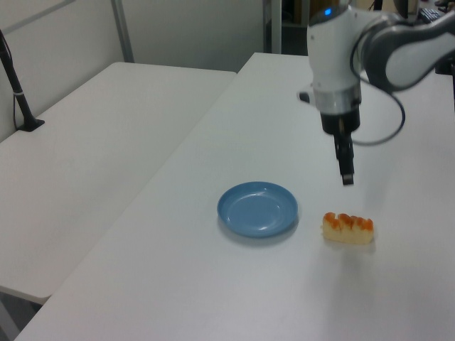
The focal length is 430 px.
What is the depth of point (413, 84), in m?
0.714
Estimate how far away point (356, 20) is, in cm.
74.5
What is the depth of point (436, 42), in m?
0.671
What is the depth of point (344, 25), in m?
0.733
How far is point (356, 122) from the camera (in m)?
0.849
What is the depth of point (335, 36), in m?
0.737
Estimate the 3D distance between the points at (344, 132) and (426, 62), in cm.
21.1
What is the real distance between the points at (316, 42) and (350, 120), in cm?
17.2
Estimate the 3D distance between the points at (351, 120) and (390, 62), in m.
0.178
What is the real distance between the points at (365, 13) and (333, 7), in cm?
5.6
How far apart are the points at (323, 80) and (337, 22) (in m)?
0.108
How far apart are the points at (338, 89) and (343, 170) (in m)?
0.168
